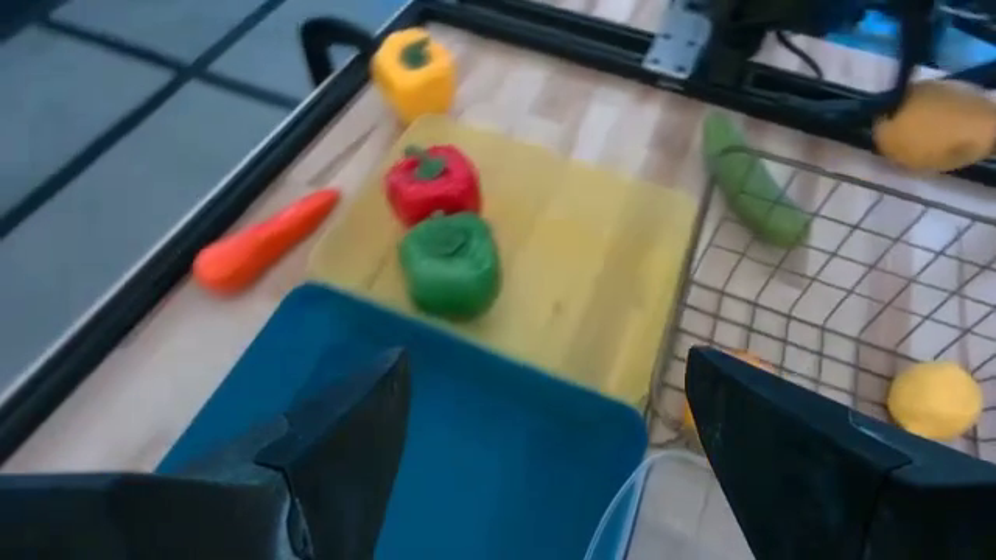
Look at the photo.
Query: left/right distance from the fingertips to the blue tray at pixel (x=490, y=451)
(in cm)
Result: left by 1.9 cm
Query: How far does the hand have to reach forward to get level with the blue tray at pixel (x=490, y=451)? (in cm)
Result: approx. 20.0 cm
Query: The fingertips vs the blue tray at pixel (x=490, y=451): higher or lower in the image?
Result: higher
